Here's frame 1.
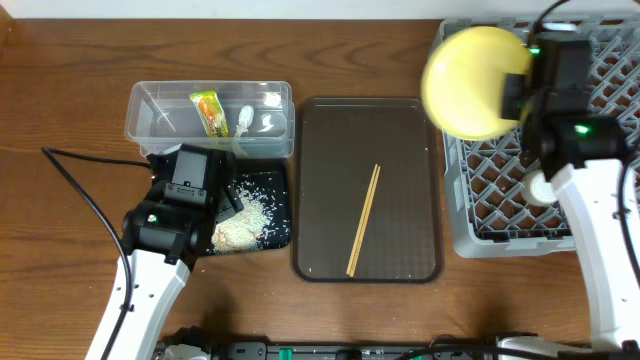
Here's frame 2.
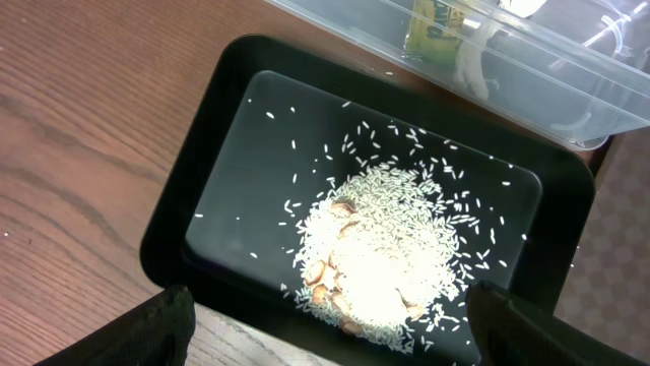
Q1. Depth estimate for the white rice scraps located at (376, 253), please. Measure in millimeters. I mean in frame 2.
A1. 253

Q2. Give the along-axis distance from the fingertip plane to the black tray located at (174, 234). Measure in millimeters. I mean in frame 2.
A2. 138

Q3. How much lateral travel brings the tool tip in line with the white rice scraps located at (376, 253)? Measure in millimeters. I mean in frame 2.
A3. right by 38

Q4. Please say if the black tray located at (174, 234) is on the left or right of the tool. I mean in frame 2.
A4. left

